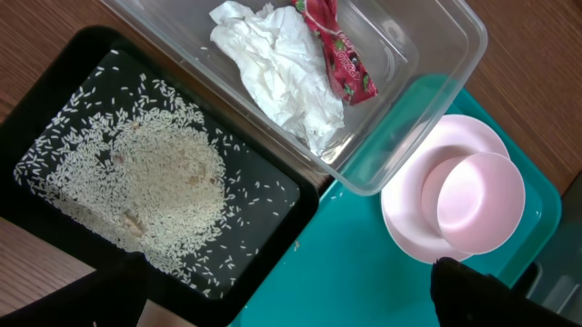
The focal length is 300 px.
The TCP must translate sideways to align with the pale pink bowl @ (482, 195), by 0.25 m right.
The arm's lateral step to align the jaws with the black tray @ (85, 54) is 0.20 m left.
Seen from the wrist camera, the red wrapper is offset from the fingertips by 0.06 m right.
The fingertips would draw even with the pale pink bowl @ (482, 195) after a forward move of 0.26 m.
In my own camera frame, to point at the black tray I have to go up.
The forward distance from the fingertips along the tool axis to the black tray is 0.23 m.
